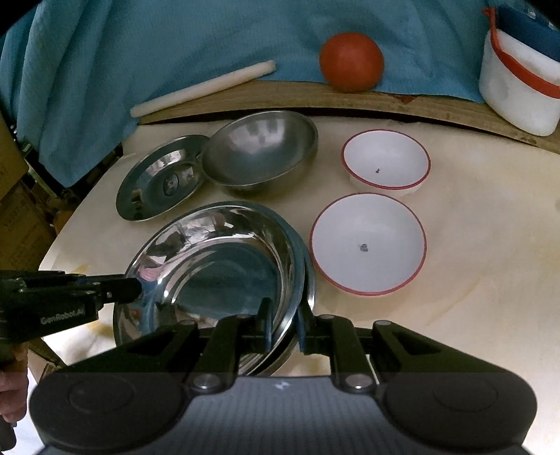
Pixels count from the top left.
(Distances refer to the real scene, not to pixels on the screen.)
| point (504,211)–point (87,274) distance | 488 mm |
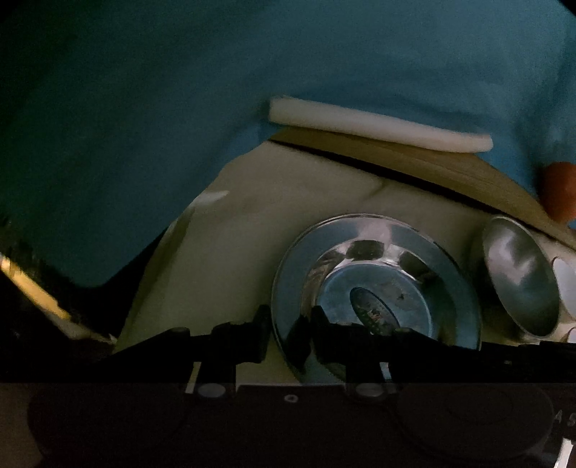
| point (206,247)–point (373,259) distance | 113 mm |
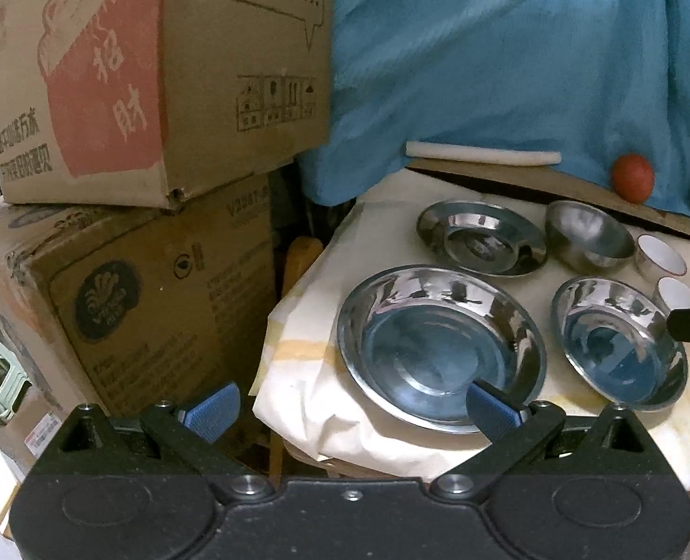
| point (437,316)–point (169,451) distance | 239 mm |
